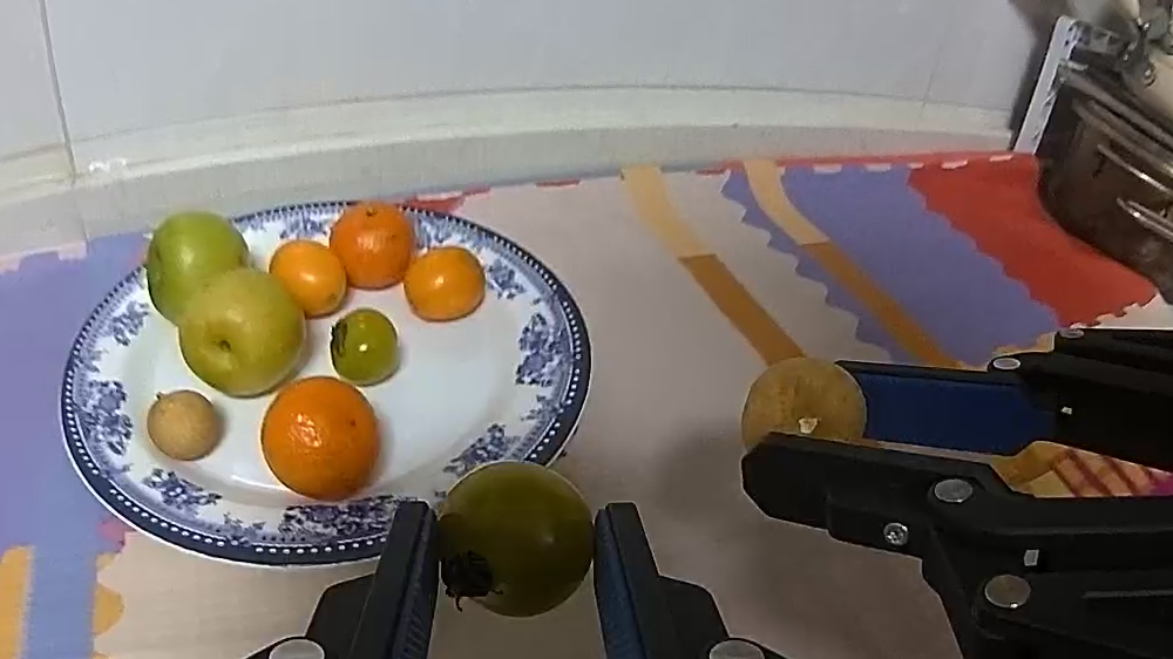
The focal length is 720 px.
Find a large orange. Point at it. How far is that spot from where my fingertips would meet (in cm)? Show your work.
Where the fingertips would meet: at (513, 528), depth ≈ 13.1 cm
Large orange: at (318, 425), depth ≈ 22.0 cm
Forward = object depth − fingertip depth = 22.0 − 13.1 = 8.9 cm
Right of the fingertips ≈ -6.1 cm
Down from the fingertips ≈ -0.8 cm
Distance = √(forward² + right² + down²) = √(8.9² + (-6.1)² + (-0.8)²) = 10.8 cm
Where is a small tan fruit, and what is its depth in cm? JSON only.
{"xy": [813, 398], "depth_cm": 14.6}
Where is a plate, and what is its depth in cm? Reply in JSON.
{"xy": [480, 387], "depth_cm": 28.3}
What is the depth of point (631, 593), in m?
0.092
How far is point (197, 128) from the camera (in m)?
0.340
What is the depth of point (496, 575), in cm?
11.2
